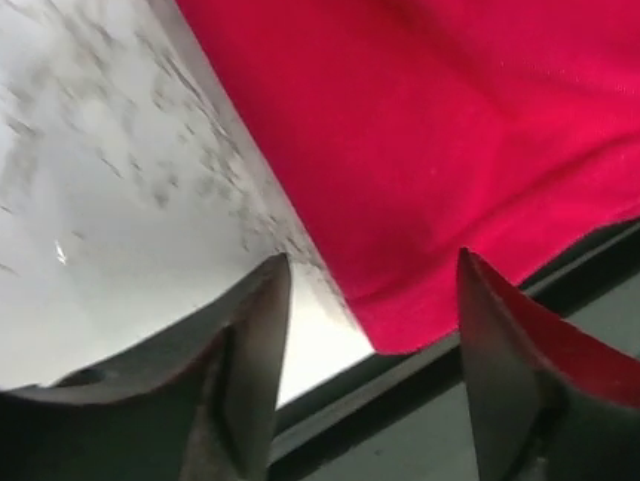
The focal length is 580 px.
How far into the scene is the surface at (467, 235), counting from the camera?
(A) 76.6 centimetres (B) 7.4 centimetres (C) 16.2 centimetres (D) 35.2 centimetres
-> C
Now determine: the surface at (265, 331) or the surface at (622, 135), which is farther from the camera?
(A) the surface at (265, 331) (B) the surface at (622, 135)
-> B
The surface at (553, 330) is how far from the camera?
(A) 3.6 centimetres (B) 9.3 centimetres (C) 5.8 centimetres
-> B
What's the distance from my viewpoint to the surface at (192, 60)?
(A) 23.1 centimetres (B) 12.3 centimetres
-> B
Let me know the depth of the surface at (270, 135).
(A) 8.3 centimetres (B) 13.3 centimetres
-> B
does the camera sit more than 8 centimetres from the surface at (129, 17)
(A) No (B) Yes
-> B
